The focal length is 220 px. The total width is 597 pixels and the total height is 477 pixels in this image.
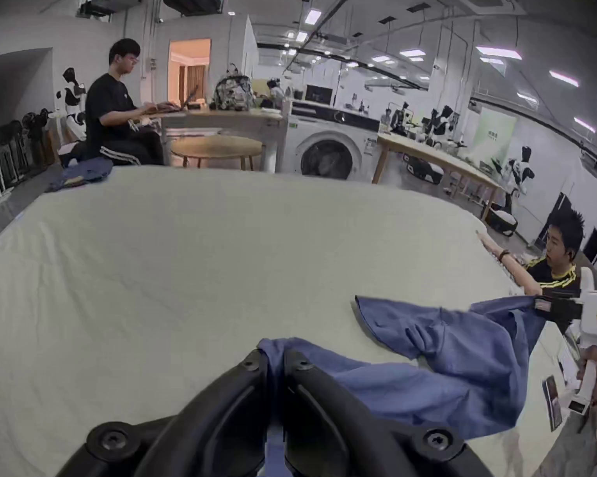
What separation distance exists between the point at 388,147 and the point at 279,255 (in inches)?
51.82

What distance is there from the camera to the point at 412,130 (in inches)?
219.65

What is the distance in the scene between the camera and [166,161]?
1457mm

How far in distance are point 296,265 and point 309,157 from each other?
43.16 inches

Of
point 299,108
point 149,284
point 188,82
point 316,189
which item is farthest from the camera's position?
point 188,82

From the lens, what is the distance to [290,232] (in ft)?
1.762

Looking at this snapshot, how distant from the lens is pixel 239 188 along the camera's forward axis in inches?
27.17

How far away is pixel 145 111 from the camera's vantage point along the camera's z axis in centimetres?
107.0

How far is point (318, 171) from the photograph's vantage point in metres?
1.450

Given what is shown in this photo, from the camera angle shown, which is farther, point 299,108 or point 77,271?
point 299,108

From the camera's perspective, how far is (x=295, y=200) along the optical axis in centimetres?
69.1

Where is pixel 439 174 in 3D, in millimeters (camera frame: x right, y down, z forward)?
(2762, -1255, 3714)

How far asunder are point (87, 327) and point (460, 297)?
0.787 metres

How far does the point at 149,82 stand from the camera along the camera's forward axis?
3847mm

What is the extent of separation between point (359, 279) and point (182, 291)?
346 millimetres

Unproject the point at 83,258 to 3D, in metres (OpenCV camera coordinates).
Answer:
(-0.440, 0.035, 0.309)

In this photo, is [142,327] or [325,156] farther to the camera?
[325,156]

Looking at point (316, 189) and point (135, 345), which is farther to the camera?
point (316, 189)

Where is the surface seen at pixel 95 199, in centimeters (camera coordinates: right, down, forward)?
(-61.3, -13.4, 47.9)

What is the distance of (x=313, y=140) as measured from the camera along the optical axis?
1297mm

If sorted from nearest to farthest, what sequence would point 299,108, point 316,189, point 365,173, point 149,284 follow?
point 149,284 < point 316,189 < point 299,108 < point 365,173

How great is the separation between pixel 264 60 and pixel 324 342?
8450 millimetres

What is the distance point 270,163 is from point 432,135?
145.25 inches
